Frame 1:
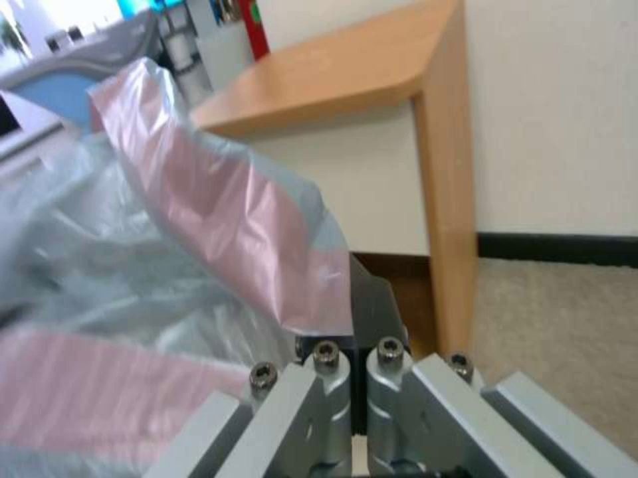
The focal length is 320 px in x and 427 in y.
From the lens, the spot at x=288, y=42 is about 0.691 m away.
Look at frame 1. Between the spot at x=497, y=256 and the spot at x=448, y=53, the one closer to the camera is the spot at x=448, y=53.
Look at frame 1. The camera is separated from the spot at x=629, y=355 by 0.516 m.
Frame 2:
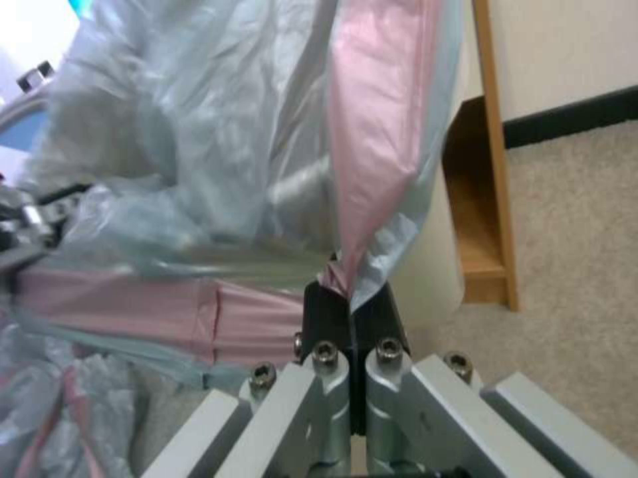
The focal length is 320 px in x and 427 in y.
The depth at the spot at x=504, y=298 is 0.508 m.
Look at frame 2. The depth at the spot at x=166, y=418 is 0.667 m.
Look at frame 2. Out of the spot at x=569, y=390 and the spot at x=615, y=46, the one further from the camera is the spot at x=615, y=46.
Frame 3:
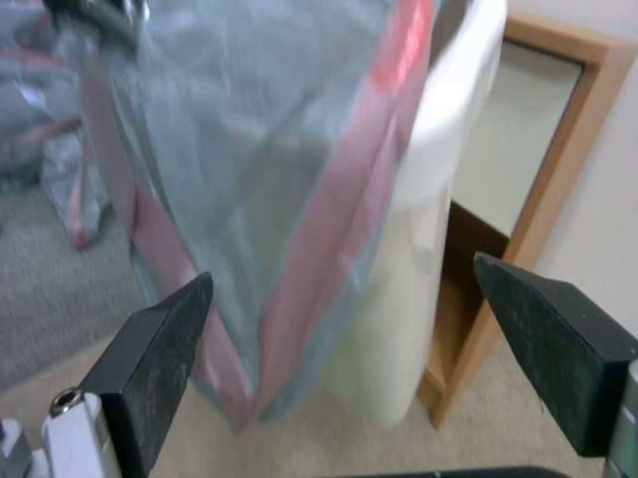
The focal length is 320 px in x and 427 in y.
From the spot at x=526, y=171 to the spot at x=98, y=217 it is 0.738 m.
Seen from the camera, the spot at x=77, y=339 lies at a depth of 0.525 m.
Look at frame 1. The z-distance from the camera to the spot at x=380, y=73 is 0.335 m.
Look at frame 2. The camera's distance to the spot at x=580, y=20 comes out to 0.555 m.
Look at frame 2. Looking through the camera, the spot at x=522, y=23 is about 0.583 m away.
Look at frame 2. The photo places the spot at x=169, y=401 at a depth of 0.697 m.
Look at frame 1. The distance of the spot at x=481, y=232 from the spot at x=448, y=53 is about 0.401 m.
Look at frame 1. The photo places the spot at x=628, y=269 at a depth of 0.608 m.
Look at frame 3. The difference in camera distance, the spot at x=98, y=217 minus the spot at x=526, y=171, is 0.298 m.
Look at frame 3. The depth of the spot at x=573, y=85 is 0.303 m.
